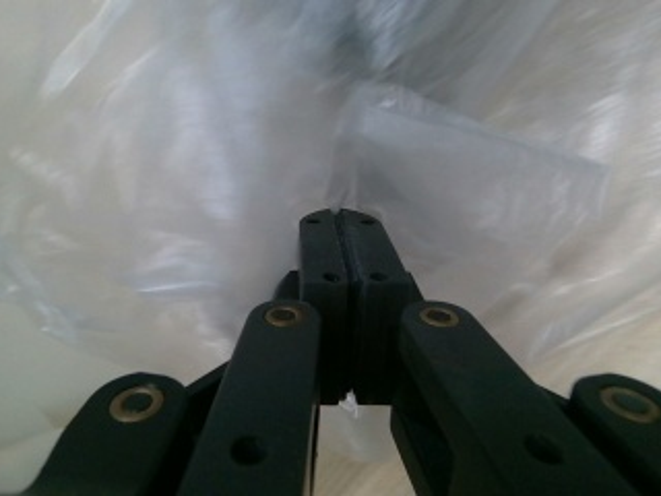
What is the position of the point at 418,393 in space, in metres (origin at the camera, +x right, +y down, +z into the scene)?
(0.015, 0.025, 0.077)

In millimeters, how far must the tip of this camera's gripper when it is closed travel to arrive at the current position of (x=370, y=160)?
47

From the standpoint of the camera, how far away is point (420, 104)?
0.14 m

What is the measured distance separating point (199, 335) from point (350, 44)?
0.11 m

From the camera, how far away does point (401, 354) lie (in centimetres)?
7.7

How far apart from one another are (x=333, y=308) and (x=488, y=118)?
8.2cm

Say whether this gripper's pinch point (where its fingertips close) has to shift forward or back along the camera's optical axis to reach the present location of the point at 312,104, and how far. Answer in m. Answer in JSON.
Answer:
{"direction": "forward", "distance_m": 0.029}

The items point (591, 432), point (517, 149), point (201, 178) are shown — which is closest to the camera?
point (591, 432)

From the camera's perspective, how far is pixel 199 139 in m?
0.15

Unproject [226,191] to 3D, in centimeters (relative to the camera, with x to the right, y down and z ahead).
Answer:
(-3.6, -1.9, 15.0)

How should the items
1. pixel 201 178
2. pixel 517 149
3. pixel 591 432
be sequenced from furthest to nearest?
pixel 201 178
pixel 517 149
pixel 591 432

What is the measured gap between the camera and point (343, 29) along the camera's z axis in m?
0.13

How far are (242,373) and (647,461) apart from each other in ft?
0.16

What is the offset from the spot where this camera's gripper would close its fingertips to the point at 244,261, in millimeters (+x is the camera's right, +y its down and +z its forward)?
(-33, -3, 40)

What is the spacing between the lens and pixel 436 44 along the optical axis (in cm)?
12.6

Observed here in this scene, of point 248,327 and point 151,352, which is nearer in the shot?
point 248,327

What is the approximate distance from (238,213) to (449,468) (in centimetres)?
10.6

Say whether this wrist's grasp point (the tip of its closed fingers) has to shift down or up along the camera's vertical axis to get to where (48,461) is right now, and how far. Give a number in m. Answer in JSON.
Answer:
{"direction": "down", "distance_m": 0.017}

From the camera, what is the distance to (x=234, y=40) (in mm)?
142

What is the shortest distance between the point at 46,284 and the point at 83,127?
0.06 meters

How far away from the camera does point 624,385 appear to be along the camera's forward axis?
6.5cm

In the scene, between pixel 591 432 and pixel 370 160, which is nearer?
pixel 591 432

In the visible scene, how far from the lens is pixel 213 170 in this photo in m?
0.15

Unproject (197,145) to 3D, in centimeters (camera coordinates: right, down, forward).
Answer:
(-4.5, -3.5, 14.9)

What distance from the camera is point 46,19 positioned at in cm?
15.6

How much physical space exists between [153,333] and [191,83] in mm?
88

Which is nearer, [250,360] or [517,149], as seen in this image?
[250,360]
